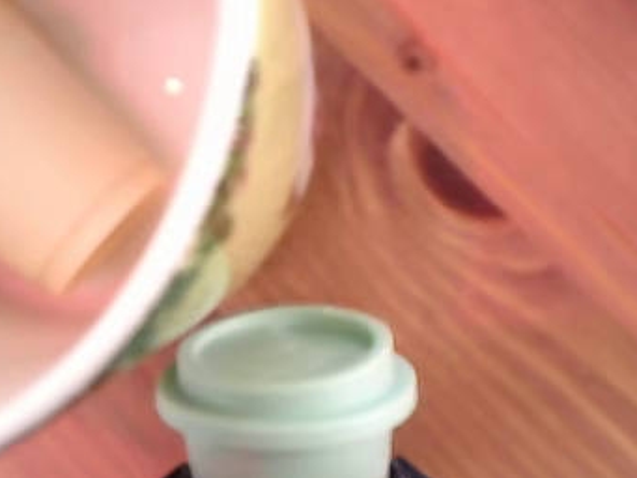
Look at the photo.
- The mint green capsule at (286, 370) and the coffee cup at (247, 129): which one is nearer to the camera?
- The coffee cup is closest.
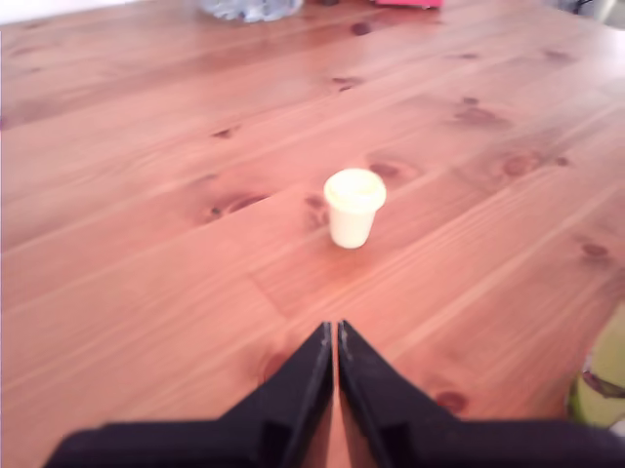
- The reddish-brown wooden table at (146, 244) and point (413, 103): which one is nearer to the camera?
- The reddish-brown wooden table at (146, 244) is closest.
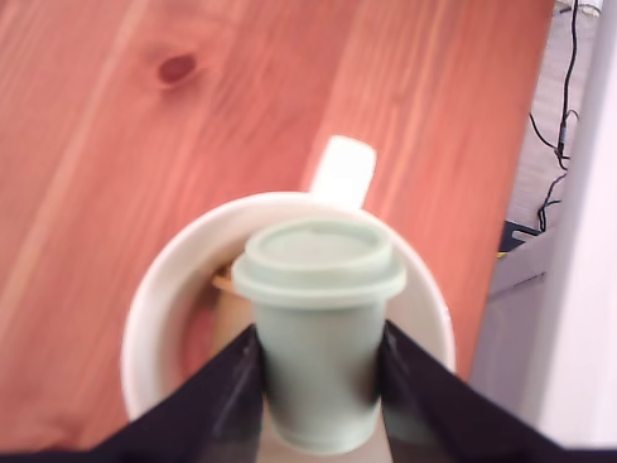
- The capsule at (319, 324) and the white handle at (342, 170): which one is nearer to the camera?
- The capsule is closest.
